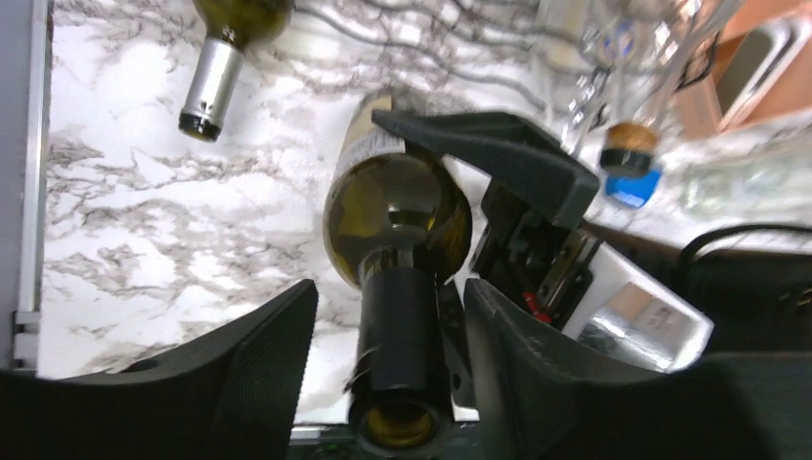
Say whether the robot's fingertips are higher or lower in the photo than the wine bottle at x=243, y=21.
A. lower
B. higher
A.
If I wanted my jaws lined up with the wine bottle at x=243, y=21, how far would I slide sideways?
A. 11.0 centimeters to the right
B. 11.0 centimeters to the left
B.
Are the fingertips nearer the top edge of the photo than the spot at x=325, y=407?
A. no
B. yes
B.
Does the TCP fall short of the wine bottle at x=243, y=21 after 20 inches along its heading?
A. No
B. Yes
A.
